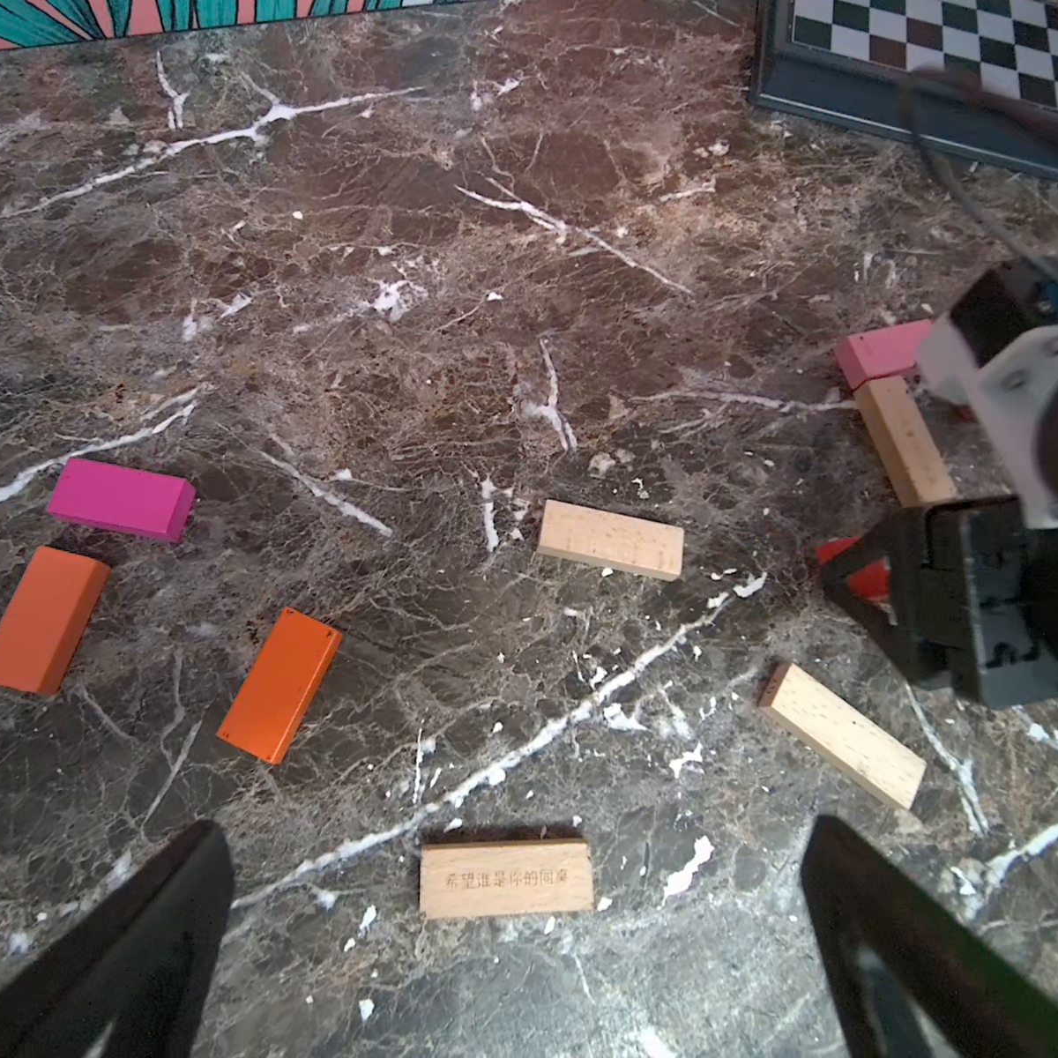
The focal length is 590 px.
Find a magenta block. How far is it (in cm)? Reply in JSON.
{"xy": [122, 500], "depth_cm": 29.5}
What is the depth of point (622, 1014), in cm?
25.5
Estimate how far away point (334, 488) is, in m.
0.322
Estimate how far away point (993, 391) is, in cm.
21.6
